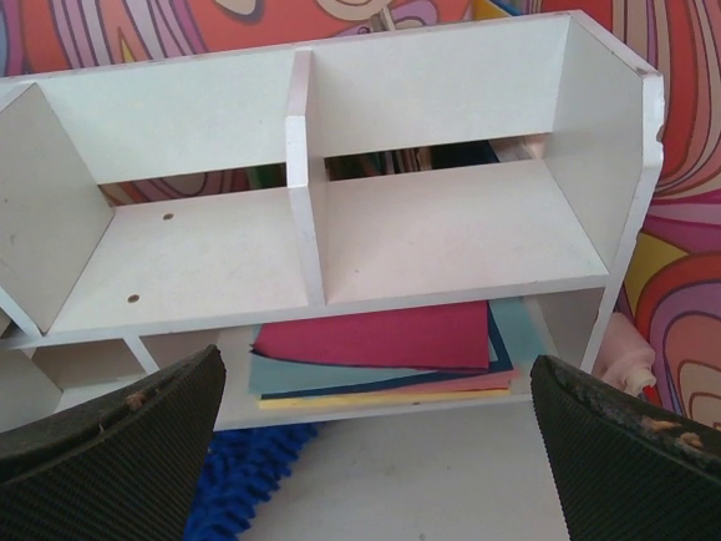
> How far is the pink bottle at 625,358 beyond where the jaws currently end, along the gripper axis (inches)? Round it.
8 in from the fingertips.
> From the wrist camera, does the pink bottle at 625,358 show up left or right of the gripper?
Looks like right.
